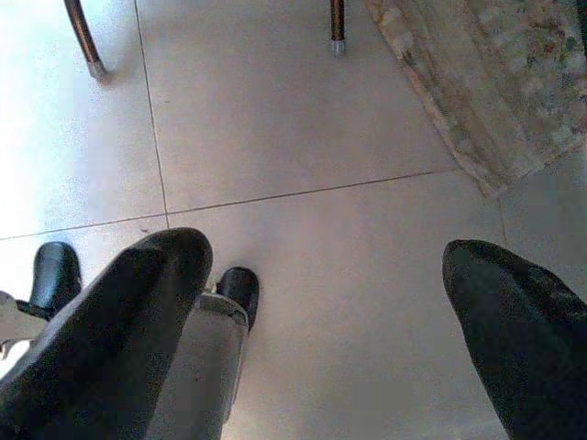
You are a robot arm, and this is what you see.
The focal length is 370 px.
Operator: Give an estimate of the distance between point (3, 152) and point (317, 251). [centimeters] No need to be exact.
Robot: Straight line: 54 cm.
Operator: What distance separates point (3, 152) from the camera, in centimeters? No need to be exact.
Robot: Depth: 61 cm.
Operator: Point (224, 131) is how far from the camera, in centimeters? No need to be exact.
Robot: Somewhere near 62 cm.
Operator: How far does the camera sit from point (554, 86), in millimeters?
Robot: 654 mm, roughly.
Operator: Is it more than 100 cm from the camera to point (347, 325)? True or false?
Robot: False.
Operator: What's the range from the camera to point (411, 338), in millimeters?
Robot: 641 mm, roughly.
